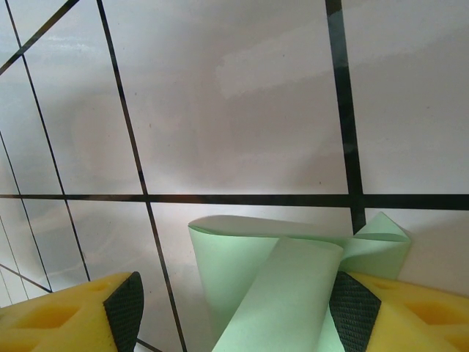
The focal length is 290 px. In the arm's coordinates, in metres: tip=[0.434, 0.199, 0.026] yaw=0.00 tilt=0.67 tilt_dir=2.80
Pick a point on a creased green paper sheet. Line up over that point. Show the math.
Creased green paper sheet: at (267, 271)
Spot straight below the gripper: (248, 279)
Error right in the image ≈ 0.005 m
Error up in the image ≈ 0.003 m
Image right, in the arm's axes = (cos(yaw), sin(yaw)) = (cos(0.00), sin(0.00)) = (1.000, 0.000)
Image up, in the arm's axes = (-sin(yaw), cos(yaw)) = (0.000, 1.000)
Move = error right · image right + error up · image up = 0.005 · (1.000, 0.000) + 0.003 · (0.000, 1.000) = (0.005, 0.003) m
Goal = tip + move = (0.434, 0.199) + (0.005, 0.003) = (0.439, 0.202) m
Length of the move = √(0.005² + 0.003²) = 0.006 m
Lined up to begin with (within 0.02 m)? 0.006 < 0.02, so yes
